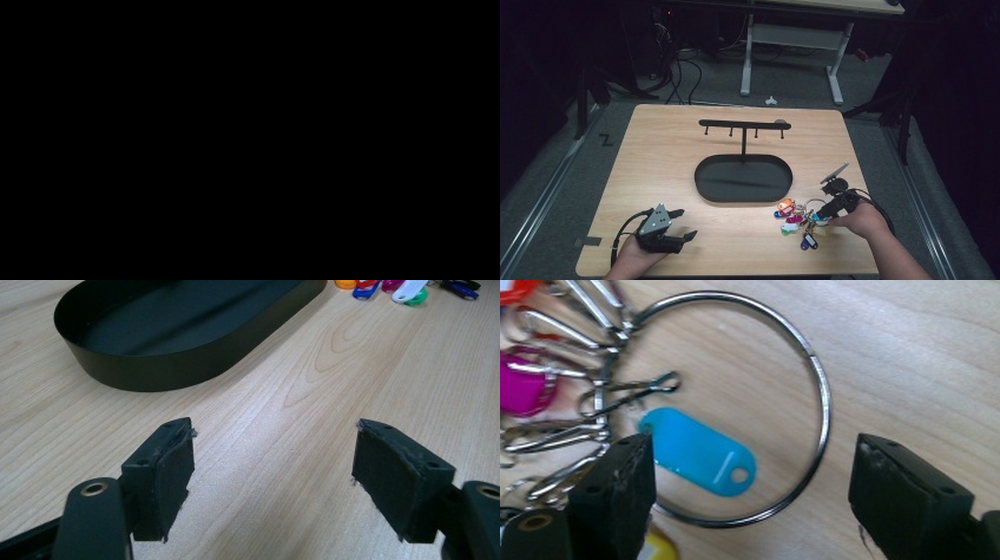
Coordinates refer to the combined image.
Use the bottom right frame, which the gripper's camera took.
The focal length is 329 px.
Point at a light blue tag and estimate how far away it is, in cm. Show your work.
Location: (699, 450)
Endpoints: (640, 423), (752, 482)
Size in the image = sqrt((752 - 640)**2 + (482 - 423)**2) = 127 px
Physical size ~ 4.8 cm
Depth = focal length * physical size / size in the image = 329 * 4.8 / 127 = 12.4 cm
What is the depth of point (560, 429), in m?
0.125
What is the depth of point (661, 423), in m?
0.123
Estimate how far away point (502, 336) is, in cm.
12.1
